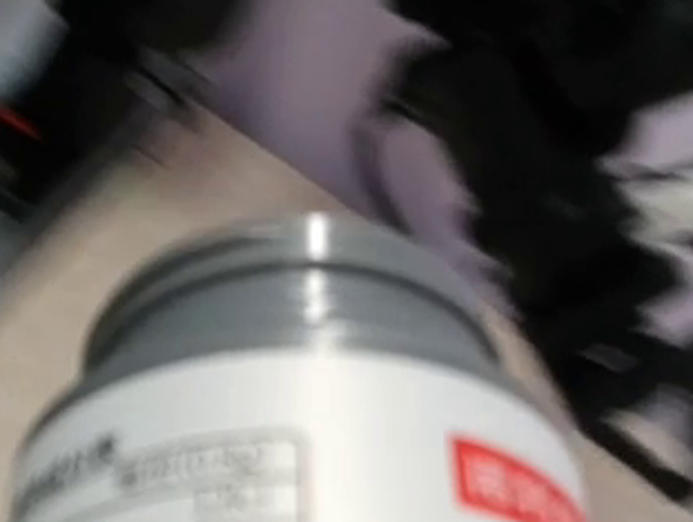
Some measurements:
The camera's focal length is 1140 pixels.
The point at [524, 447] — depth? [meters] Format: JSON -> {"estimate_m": 0.084}
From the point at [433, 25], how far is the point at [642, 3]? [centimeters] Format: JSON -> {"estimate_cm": 8.6}
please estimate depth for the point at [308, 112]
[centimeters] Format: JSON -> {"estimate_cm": 83.9}
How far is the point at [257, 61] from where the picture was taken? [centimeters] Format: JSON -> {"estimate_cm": 82.8}
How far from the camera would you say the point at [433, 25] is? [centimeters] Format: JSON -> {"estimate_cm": 44.2}
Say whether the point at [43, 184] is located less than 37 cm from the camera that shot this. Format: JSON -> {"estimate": false}
